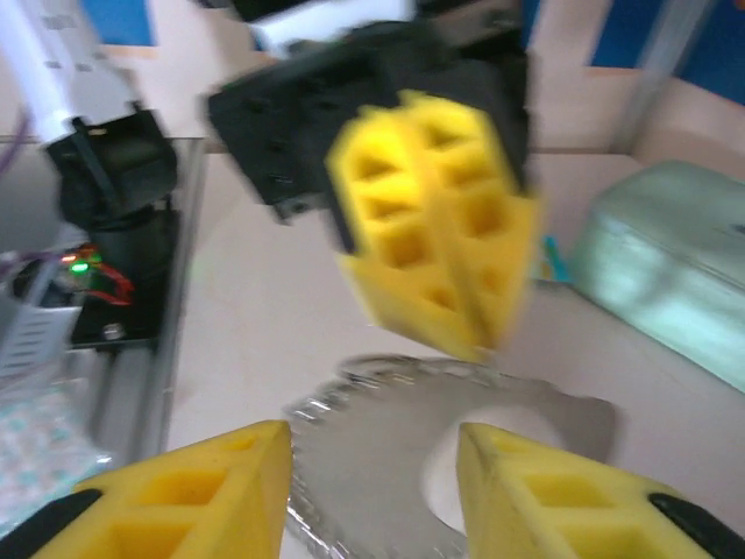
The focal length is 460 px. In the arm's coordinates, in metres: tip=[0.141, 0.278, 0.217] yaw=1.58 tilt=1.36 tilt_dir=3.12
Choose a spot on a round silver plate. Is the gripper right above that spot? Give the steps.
Round silver plate: at (366, 436)
Where the gripper would land: below the picture
Offset right in the picture ≈ 0.016 m
Offset up in the picture ≈ 0.129 m
Picture right, in the arm's axes = (cos(yaw), sin(yaw)) = (cos(1.58), sin(1.58)) = (-0.009, 1.000)
Picture up, in the arm's axes = (-sin(yaw), cos(yaw)) = (-1.000, -0.009)
Move = offset right × picture right + offset up × picture up = 0.016 × (-0.009, 1.000) + 0.129 × (-1.000, -0.009) = (-0.129, 0.015) m
Target = tip + move = (0.141, 0.278) + (-0.129, 0.015) = (0.012, 0.293) m
Distance to move = √((-0.129)² + 0.015²) = 0.130 m
Lined up (within 0.02 m)? 0.130 ≥ 0.02, so no
